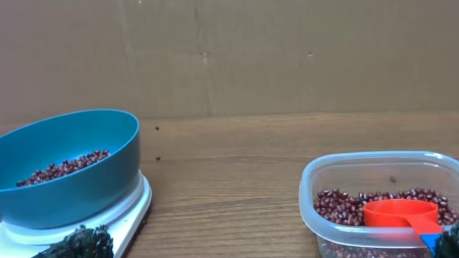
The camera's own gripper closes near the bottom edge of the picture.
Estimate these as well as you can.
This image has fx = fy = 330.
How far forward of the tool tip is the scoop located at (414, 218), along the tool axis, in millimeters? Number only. 133
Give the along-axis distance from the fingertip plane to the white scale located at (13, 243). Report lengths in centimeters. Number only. 17.6
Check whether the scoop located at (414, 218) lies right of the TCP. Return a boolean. true
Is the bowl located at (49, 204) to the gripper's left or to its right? left
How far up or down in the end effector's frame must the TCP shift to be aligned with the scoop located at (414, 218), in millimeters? down by 102
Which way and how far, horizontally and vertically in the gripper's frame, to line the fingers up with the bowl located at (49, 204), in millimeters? left by 202; down by 114
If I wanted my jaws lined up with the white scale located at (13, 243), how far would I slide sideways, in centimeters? left by 26.3
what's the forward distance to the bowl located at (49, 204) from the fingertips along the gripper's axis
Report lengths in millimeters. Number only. 164
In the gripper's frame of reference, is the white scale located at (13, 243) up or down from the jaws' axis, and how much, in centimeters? down by 17.2
